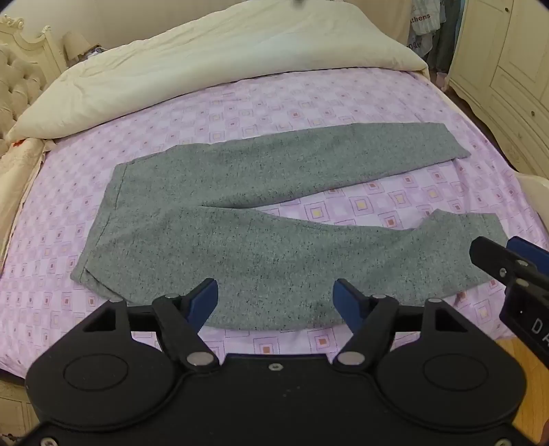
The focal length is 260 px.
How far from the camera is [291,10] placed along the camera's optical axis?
0.831 meters

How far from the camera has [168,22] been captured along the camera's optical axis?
5.233ft

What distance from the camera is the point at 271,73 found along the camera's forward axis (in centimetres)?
69.6

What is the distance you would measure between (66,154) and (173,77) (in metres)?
0.444

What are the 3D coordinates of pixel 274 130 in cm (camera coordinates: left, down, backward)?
(0.9, -20.4, -52.5)

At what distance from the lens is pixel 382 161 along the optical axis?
0.451 metres

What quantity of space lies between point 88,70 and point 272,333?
1.435 metres

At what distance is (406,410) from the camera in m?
0.039

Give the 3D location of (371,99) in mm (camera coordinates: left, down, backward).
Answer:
(-246, -331, -583)

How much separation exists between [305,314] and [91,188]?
0.567 m

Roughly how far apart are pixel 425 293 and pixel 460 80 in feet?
7.713

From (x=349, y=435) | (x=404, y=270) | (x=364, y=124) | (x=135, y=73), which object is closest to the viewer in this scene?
(x=349, y=435)

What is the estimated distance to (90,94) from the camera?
0.687 meters

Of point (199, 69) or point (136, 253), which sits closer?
point (136, 253)

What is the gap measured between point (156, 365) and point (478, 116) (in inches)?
96.43

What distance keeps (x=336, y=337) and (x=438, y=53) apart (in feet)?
10.243

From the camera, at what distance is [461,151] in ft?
1.535

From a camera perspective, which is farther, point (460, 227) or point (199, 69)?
point (199, 69)

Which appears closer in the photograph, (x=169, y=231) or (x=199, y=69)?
(x=169, y=231)

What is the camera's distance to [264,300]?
33.5 cm

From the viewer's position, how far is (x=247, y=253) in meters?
0.370

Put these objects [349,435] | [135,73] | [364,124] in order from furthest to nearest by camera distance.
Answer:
[135,73], [364,124], [349,435]

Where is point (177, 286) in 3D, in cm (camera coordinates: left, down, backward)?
(15.0, 9.1, -35.1)
